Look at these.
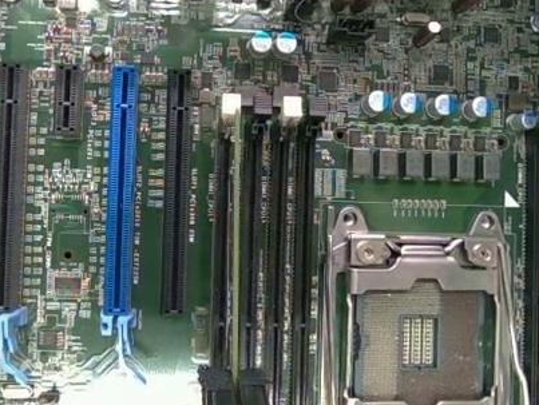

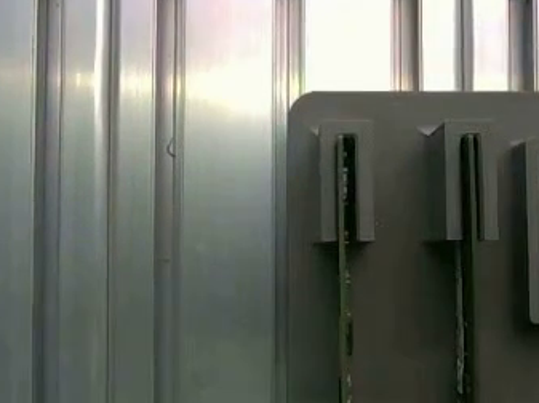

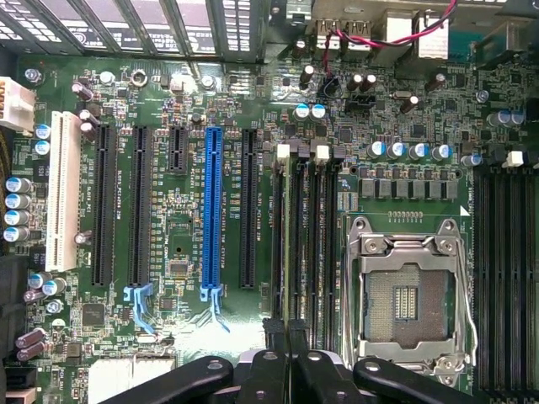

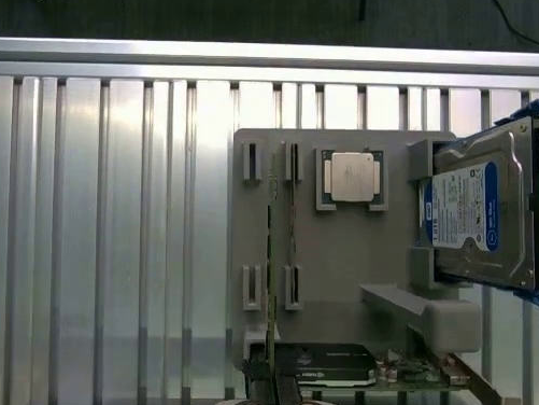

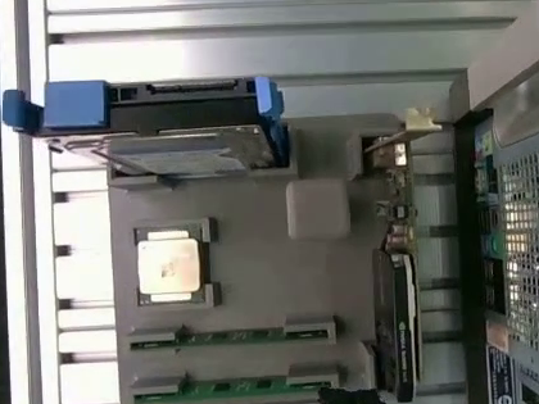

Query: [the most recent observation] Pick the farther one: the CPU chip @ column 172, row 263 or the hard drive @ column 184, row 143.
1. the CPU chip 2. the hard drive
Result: 1. the CPU chip
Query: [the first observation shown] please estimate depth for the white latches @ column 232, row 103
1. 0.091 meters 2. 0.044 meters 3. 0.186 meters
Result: 3. 0.186 meters
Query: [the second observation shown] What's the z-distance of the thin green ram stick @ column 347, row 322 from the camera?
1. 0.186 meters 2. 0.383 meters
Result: 1. 0.186 meters
